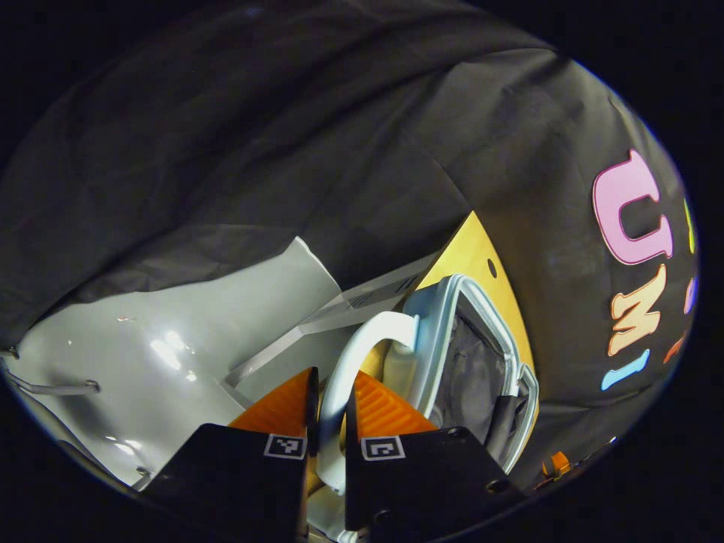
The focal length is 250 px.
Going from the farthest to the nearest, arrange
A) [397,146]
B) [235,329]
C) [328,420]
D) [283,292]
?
1. [283,292]
2. [235,329]
3. [397,146]
4. [328,420]

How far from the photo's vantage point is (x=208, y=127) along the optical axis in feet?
0.80

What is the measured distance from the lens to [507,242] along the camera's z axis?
0.61 meters

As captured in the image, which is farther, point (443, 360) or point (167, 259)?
point (167, 259)

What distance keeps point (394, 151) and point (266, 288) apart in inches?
31.22

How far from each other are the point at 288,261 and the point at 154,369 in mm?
809

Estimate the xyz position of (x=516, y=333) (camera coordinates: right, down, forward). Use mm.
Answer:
(436, 191, 555)

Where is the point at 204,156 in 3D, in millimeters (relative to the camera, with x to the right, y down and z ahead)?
(-261, -228, 303)

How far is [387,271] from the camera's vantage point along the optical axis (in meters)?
0.95

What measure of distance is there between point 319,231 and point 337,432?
94.9cm

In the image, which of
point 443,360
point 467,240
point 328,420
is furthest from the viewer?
point 467,240

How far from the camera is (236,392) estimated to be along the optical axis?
719mm

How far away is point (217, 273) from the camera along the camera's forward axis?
787 millimetres

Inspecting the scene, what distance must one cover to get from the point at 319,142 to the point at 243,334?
817mm

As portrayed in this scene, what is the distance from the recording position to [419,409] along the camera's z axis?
11.2cm

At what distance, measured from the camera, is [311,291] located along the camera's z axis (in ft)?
3.68

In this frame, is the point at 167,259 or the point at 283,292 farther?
the point at 283,292

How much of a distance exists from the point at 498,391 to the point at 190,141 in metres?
0.60

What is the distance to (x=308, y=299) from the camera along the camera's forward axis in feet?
3.60

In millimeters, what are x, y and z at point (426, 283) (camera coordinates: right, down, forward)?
(80, 16, 290)

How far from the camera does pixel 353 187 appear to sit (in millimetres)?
763

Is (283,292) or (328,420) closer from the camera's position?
(328,420)

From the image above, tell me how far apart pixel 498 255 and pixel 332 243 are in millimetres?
647
